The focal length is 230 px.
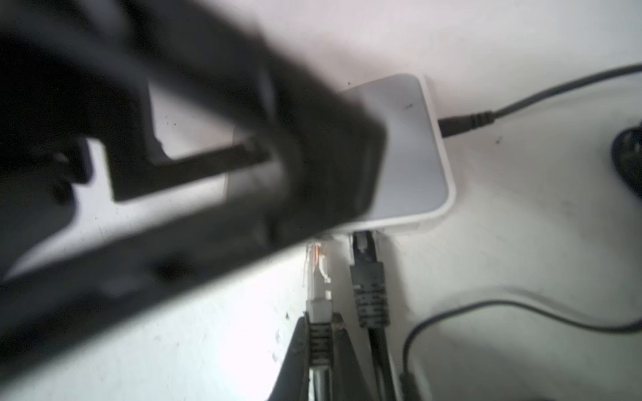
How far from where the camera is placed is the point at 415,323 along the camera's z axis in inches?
3.57

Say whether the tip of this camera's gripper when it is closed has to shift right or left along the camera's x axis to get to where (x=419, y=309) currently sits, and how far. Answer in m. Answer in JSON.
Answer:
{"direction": "right", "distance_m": 0.041}

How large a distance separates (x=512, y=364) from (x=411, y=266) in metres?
0.043

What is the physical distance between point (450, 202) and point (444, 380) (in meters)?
0.061

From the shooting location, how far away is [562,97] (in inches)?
4.01

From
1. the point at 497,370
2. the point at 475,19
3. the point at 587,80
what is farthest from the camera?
the point at 475,19

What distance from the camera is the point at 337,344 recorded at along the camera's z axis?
0.074 m

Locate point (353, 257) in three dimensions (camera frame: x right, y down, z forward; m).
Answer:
(0.014, 0.023, 0.092)

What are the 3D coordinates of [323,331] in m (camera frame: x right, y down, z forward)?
(0.001, 0.047, 0.084)

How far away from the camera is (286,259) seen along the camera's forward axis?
0.116 metres

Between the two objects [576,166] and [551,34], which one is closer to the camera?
[576,166]

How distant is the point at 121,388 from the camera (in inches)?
4.78

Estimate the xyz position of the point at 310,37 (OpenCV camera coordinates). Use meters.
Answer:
(-0.007, -0.111, 0.168)

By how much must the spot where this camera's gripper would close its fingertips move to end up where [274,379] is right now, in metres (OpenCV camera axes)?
(-0.019, 0.025, 0.006)

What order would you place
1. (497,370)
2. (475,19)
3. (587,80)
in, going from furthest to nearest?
1. (475,19)
2. (587,80)
3. (497,370)

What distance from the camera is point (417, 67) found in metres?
0.131

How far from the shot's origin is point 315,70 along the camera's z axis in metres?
0.155

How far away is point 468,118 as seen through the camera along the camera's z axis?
10.2 cm

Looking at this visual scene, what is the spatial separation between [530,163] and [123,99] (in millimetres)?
159

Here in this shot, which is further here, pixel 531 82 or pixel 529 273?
pixel 531 82

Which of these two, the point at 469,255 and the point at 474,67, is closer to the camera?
the point at 469,255

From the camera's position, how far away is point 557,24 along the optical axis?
114 millimetres

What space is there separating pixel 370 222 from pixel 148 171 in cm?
8.6

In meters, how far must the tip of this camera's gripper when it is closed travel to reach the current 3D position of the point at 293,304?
0.018

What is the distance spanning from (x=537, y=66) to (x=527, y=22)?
2.9 cm

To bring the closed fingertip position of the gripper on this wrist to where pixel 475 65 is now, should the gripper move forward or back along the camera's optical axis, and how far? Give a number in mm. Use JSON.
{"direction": "forward", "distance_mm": 26}
